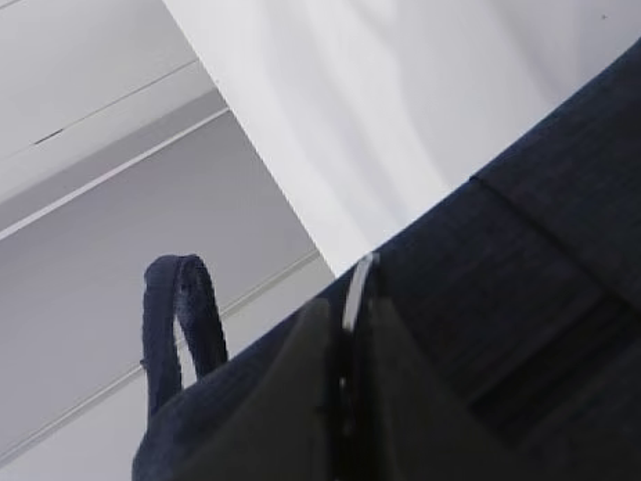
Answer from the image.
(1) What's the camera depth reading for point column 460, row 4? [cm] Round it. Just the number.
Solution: 28
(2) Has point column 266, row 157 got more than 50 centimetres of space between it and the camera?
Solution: Yes.
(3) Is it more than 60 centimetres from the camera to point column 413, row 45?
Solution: No.
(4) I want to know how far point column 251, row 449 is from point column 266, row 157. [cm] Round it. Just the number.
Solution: 71
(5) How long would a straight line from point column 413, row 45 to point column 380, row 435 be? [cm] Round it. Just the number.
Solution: 29
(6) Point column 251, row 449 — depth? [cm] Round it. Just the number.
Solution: 8
